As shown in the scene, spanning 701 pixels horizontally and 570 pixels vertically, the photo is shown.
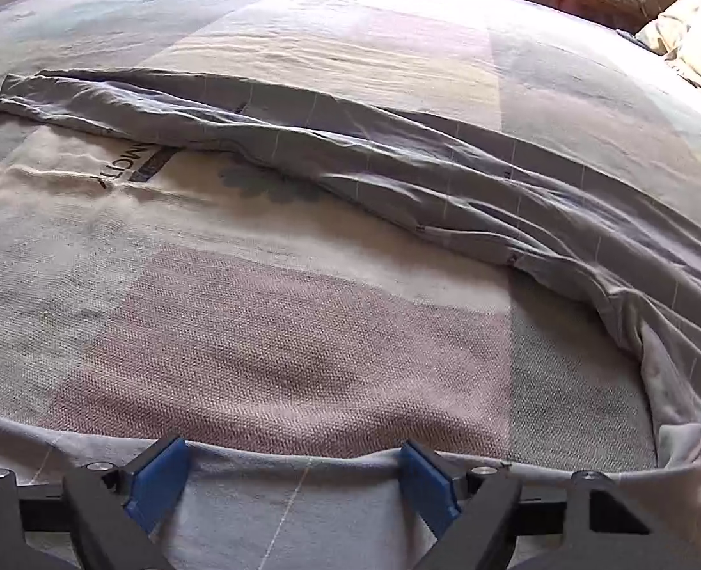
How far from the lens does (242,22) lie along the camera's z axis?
20.95 inches

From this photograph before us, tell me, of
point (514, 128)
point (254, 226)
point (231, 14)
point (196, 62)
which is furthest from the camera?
point (231, 14)

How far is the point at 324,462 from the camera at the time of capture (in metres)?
0.146

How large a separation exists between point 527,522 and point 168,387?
138 mm

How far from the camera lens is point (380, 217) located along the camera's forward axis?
255 millimetres

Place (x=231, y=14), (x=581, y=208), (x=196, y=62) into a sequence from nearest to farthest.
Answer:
1. (x=581, y=208)
2. (x=196, y=62)
3. (x=231, y=14)

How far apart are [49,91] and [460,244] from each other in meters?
0.380

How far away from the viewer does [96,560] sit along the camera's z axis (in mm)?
55

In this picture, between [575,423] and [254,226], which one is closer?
[575,423]

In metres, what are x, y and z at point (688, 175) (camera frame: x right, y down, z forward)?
(0.337, -0.116, 0.377)

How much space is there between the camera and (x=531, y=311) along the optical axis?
216mm

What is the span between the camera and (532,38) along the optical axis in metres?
0.654

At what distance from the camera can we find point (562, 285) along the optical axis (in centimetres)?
22.0

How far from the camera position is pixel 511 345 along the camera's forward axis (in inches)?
7.91

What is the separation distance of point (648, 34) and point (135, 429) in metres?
1.601

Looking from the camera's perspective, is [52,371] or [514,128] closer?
[52,371]

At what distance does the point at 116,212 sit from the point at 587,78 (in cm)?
58.3

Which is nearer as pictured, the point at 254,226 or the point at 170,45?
the point at 254,226

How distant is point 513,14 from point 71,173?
2.968 feet

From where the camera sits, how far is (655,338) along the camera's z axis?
0.194 metres

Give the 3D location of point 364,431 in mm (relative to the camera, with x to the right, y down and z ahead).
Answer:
(5, 52, 164)

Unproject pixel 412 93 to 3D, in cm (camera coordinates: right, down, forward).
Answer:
(5.7, -16.8, 39.5)

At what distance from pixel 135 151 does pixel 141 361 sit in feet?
0.592
